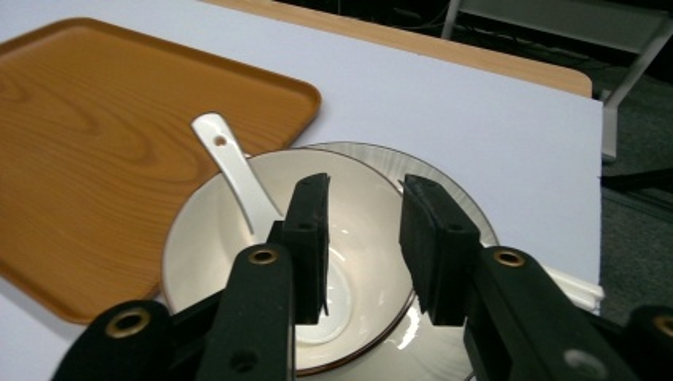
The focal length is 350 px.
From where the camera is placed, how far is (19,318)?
0.20 metres

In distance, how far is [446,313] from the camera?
7.8cm

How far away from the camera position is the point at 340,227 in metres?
0.20

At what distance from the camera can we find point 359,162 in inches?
7.21

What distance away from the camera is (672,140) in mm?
1295

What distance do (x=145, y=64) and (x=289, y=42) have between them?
0.17m

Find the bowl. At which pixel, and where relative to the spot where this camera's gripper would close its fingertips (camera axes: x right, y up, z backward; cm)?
(240, 238), offset (-6.1, -2.0, -7.6)

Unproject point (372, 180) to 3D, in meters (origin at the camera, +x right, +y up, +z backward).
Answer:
(0.019, 0.005, -0.181)

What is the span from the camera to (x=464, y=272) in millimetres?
75

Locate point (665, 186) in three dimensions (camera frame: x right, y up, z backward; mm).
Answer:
(1003, 11, -1043)

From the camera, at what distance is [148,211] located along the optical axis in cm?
25.0

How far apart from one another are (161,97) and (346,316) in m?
0.29

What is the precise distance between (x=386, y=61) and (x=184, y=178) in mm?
255

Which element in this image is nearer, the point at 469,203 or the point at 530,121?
the point at 469,203

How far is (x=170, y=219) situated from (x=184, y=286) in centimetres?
11.7

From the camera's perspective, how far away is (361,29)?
0.48m

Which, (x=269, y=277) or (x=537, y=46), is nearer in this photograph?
(x=269, y=277)

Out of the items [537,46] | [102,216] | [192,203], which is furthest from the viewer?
[537,46]
